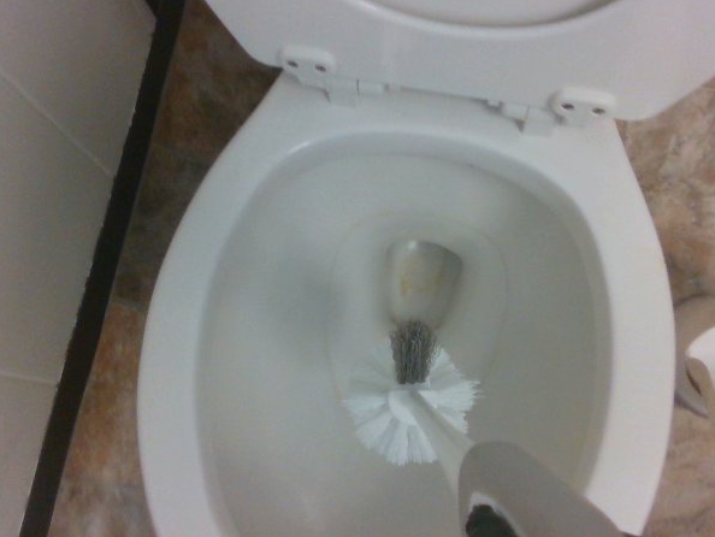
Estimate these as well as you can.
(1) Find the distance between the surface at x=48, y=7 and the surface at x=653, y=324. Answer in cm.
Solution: Close to 57.5 cm.
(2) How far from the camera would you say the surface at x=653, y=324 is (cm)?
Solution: Depth: 48.9 cm.
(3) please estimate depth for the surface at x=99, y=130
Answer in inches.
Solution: Around 31.0 in.
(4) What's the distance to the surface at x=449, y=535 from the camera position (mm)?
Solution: Estimated at 570 mm.
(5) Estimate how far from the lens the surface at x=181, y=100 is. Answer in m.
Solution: About 0.951 m.
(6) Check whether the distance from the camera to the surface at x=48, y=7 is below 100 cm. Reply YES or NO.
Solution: YES
